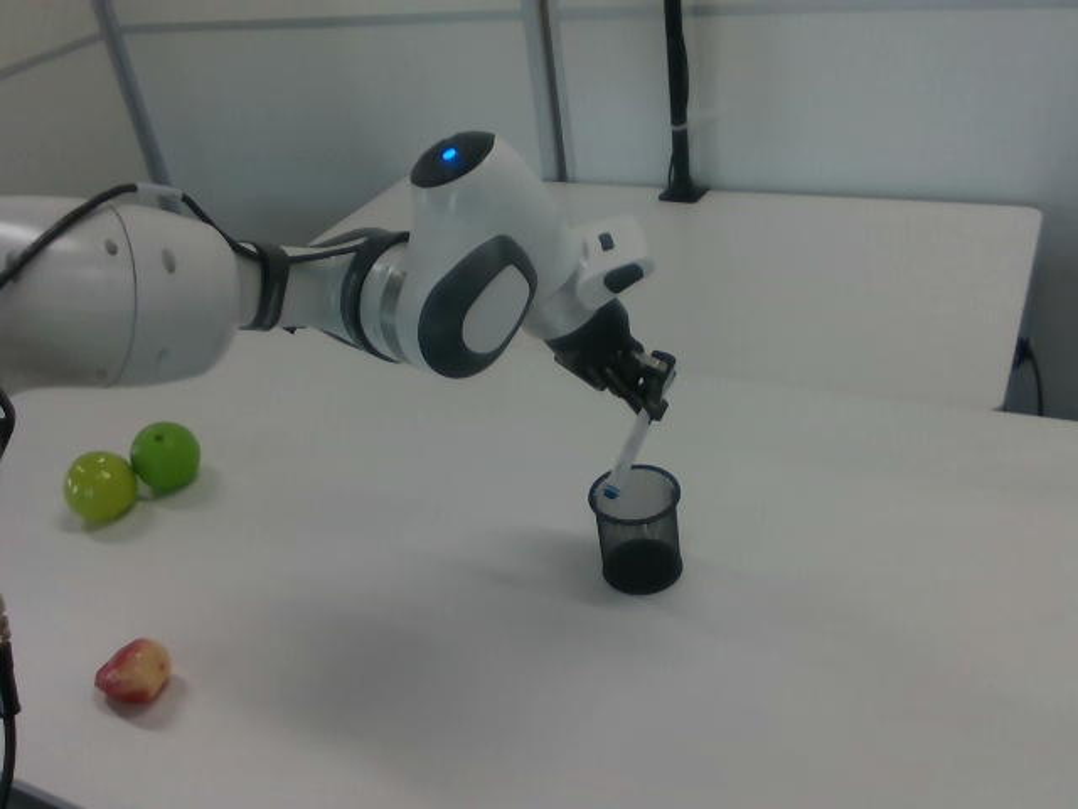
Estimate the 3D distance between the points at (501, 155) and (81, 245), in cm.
30.7
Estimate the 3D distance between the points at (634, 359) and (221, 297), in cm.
40.3
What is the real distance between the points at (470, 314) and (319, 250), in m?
0.148
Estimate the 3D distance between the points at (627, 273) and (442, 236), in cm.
16.9
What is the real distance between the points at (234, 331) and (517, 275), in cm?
22.2
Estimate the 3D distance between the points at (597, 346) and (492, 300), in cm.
15.5
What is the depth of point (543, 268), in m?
0.798
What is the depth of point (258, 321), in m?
0.755
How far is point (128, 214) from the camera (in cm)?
57.7
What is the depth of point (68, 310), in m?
0.546
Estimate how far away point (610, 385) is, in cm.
96.1
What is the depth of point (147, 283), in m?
0.564
